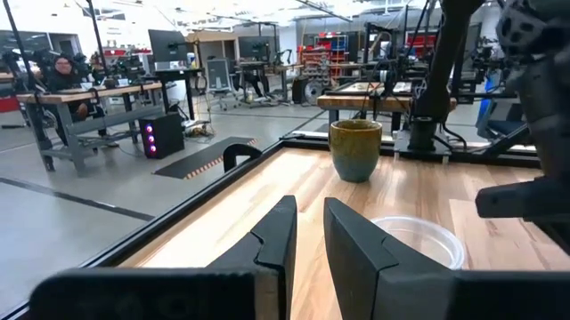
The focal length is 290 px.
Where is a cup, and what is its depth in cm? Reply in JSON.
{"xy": [354, 134], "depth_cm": 62.7}
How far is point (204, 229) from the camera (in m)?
0.504
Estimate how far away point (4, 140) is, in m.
4.746
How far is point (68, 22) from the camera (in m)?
4.565
